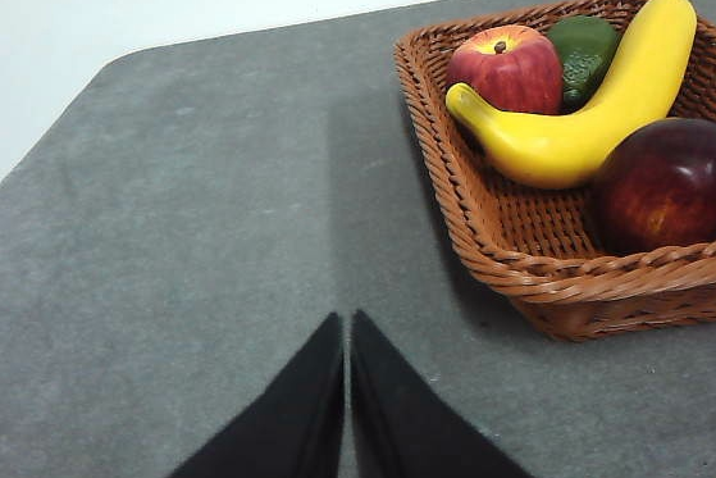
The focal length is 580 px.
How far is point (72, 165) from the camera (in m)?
0.47
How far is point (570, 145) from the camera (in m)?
0.30
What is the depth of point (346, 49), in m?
0.61
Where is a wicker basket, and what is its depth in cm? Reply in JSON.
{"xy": [521, 239], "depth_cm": 30.0}
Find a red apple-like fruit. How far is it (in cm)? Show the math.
Location: (510, 63)
Endpoints: (450, 62), (561, 72)
Size in pixels = sqrt((561 - 450)^2 + (72 - 62)^2) = 111 px
Actual size ≈ 6.4 cm
Distance = focal length * actual size / size in pixels = 580 * 6.4 / 111 = 33.4 cm
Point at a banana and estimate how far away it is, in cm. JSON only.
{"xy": [538, 150], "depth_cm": 29.8}
